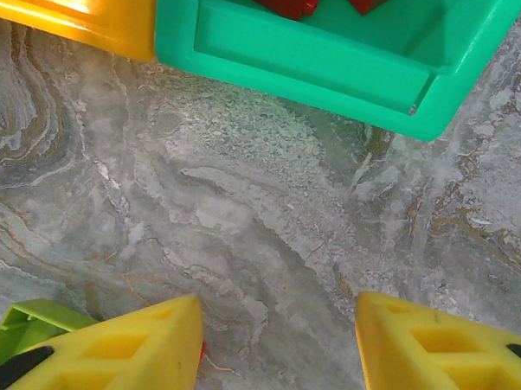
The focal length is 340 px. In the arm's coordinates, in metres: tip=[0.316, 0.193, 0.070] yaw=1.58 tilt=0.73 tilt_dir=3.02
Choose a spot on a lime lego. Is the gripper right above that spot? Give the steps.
Lime lego: at (28, 325)
Where the gripper would land: (266, 301)
Offset right in the image ~ -0.086 m
Offset up in the image ~ -0.005 m
Image right, in the arm's axes = (cos(yaw), sin(yaw)) = (cos(1.58), sin(1.58)) = (-0.009, 1.000)
Image up, in the arm's axes = (-sin(yaw), cos(yaw)) = (-1.000, -0.009)
Move = offset right * image right + offset up * image up = -0.086 * (-0.009, 1.000) + (-0.005) * (-1.000, -0.009) = (0.006, -0.086) m
New position = tip + move = (0.316, 0.193) + (0.006, -0.086) = (0.322, 0.107) m
Distance to move = sqrt(0.006**2 + (-0.086)**2) = 0.086 m
Lined up (within 0.02 m)? 0.086 >= 0.02, so no
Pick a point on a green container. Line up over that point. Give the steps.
Green container: at (310, 61)
Where the gripper would land: (266, 301)
Offset right in the image ~ 0.015 m
Offset up in the image ~ 0.088 m
Image right, in the arm's axes = (cos(yaw), sin(yaw)) = (cos(1.58), sin(1.58)) = (-0.009, 1.000)
Image up, in the arm's axes = (-sin(yaw), cos(yaw)) = (-1.000, -0.009)
Move = offset right * image right + offset up * image up = 0.015 * (-0.009, 1.000) + 0.088 * (-1.000, -0.009) = (-0.088, 0.014) m
New position = tip + move = (0.316, 0.193) + (-0.088, 0.014) = (0.228, 0.207) m
Distance to move = sqrt((-0.088)**2 + 0.014**2) = 0.089 m
Lined up before moving (within 0.02 m)? 0.089 >= 0.02, so no
